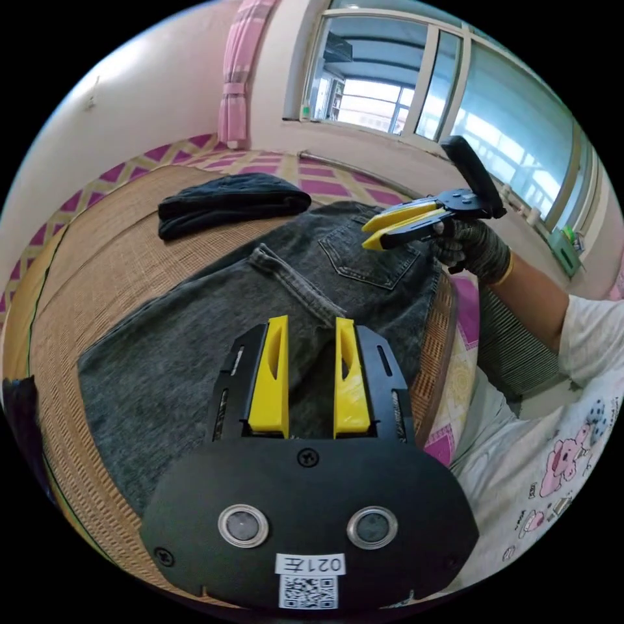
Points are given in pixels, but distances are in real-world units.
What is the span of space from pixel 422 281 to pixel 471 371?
0.658 feet

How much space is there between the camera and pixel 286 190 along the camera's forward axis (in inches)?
16.16

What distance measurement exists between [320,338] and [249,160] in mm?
1324

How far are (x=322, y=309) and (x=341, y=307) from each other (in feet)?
0.113

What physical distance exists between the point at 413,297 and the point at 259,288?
0.261m

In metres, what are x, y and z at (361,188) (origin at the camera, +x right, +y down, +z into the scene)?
(0.225, -0.614, 0.732)

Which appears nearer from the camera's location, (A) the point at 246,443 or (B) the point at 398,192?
(A) the point at 246,443

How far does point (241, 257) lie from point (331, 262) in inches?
6.26

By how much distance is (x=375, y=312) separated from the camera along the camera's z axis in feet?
0.858

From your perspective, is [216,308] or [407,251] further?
[407,251]

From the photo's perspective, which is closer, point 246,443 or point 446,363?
point 246,443

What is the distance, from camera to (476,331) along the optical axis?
316mm

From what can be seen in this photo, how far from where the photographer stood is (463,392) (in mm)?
236

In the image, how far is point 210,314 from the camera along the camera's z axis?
232mm

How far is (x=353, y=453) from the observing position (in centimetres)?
4.8

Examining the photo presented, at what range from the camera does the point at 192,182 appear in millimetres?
595

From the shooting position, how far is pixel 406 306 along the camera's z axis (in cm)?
28.4

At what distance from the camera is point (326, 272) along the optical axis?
0.304 metres

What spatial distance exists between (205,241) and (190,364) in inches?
10.89

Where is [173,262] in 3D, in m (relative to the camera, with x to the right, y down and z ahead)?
(-0.282, -0.111, 0.293)

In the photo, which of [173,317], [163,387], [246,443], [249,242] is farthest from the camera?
[249,242]

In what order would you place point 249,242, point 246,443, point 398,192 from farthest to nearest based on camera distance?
1. point 398,192
2. point 249,242
3. point 246,443

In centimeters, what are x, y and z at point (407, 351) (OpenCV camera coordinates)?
(13.3, 4.8, 23.6)
